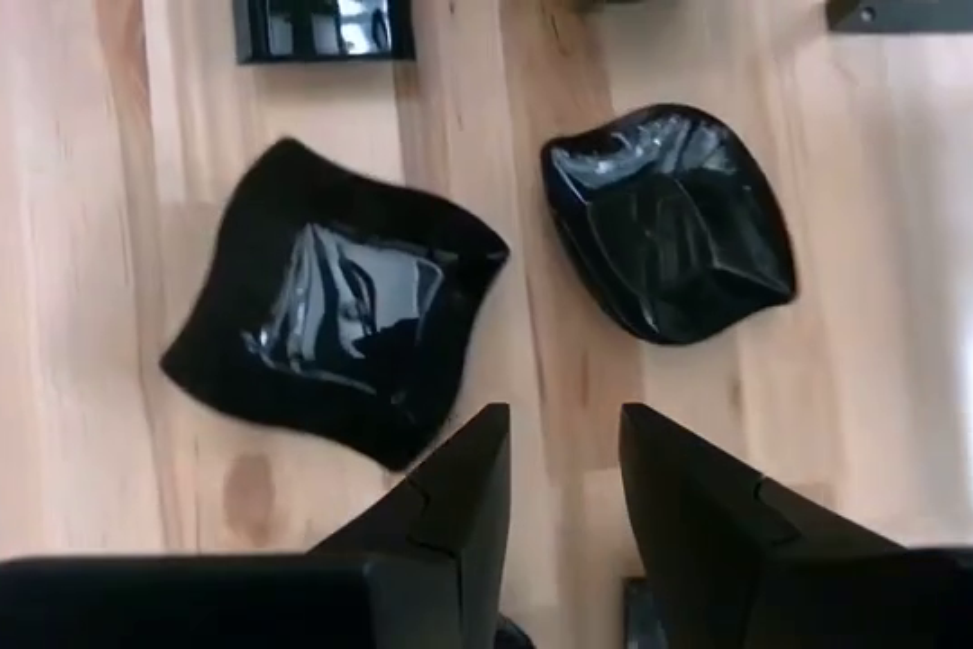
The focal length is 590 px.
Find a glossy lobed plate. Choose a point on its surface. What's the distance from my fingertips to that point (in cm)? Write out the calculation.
Where the fingertips would meet: at (572, 423), depth ~ 10.9 cm
Glossy lobed plate: at (316, 350), depth ~ 17.8 cm
Forward = object depth - fingertip depth = 17.8 - 10.9 = 6.9 cm
Right of the fingertips ~ -7.1 cm
Down from the fingertips ~ -1.0 cm
Straight-line distance = sqrt(forward**2 + right**2 + down**2) = sqrt(6.9**2 + (-7.1)**2 + (-1.0)**2) = 10.0 cm
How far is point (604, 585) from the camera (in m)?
0.225
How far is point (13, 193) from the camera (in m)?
0.198
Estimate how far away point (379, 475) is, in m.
0.214
